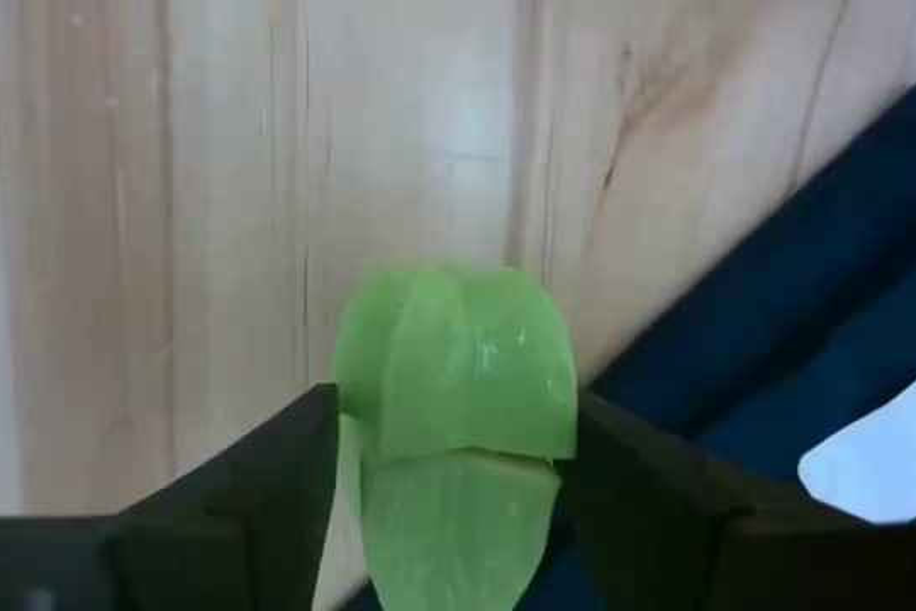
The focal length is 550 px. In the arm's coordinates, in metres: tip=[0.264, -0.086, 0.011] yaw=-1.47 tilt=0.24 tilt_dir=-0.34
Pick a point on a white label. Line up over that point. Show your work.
White label: pixel (867, 469)
Where the gripper would land: (445, 403)
Offset right in the picture ~ 0.117 m
Offset up in the picture ~ -0.028 m
Picture right, in the arm's axes = (cos(yaw), sin(yaw)) = (cos(-1.47), sin(-1.47)) = (0.101, -0.995)
Picture up, in the arm's axes = (-sin(yaw), cos(yaw)) = (0.995, 0.101)
Move = offset right * picture right + offset up * picture up = 0.117 * (0.101, -0.995) + (-0.028) * (0.995, 0.101) = (-0.016, -0.119) m
New position = tip + move = (0.264, -0.086) + (-0.016, -0.119) = (0.248, -0.205) m
Length of the move = sqrt((-0.016)**2 + (-0.119)**2) = 0.120 m
Lined up already (within 0.02 m)? 0.120 >= 0.02, so no
